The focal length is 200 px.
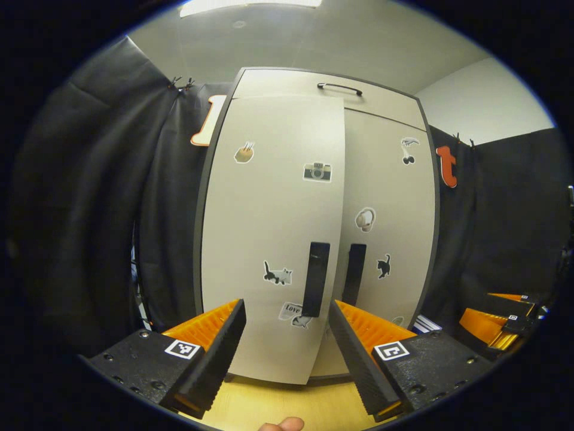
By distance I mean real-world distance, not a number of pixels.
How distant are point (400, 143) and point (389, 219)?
0.203 metres

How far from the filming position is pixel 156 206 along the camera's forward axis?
63.0 cm

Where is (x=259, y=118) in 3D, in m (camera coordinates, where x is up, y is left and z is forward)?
(0.213, 0.054, 0.325)

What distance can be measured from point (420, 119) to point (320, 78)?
0.950 ft

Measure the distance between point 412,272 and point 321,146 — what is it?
346 millimetres

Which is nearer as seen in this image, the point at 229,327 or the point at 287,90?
the point at 229,327

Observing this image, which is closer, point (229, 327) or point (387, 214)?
point (229, 327)

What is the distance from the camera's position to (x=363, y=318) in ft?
0.346

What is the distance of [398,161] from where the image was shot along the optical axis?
34.6 centimetres

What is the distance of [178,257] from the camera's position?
666mm

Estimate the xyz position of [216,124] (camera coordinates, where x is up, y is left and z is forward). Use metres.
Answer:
(0.219, 0.150, 0.345)

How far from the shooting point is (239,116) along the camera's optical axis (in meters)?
0.332

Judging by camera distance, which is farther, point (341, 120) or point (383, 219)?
point (383, 219)

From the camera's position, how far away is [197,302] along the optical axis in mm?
315

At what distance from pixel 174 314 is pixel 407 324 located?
91.7 cm

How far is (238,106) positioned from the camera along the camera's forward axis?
13.23 inches

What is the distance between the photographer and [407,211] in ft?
1.119
